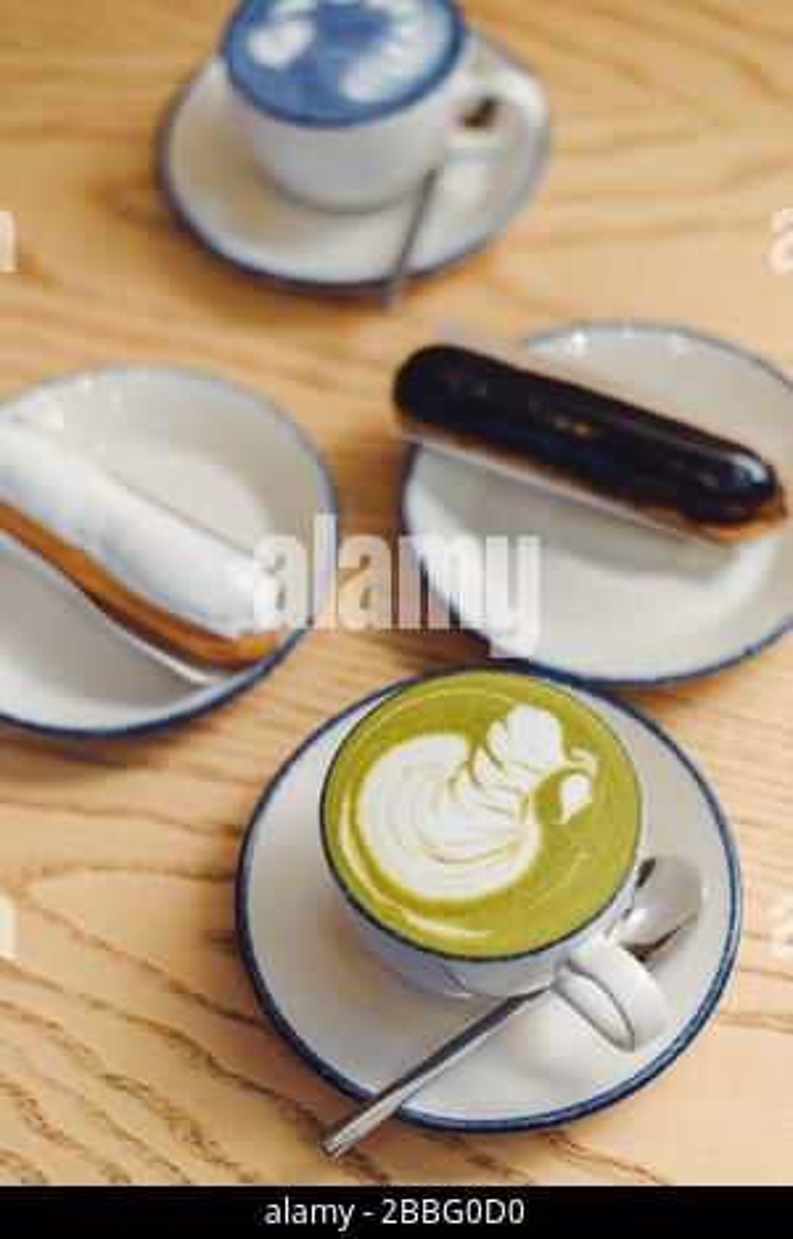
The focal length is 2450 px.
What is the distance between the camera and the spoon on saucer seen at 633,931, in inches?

From the viewpoint of this photo, the spoon on saucer seen at 633,931 is 29.0 in away.

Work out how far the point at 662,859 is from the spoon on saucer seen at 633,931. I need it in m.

Straight-line distance, the point at 662,859 to the spoon on saucer seen at 633,931: 0.027 m.

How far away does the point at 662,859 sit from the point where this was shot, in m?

The distance between the lens and the point at 662,859 is 0.751 m.

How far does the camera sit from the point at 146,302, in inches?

From where the picture was taken, the point at 146,302 is about 37.4 in away.

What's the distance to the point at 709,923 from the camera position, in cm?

Along the camera's viewing axis, the point at 709,923 is 74.4 cm out.

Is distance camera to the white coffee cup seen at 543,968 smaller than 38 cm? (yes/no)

No

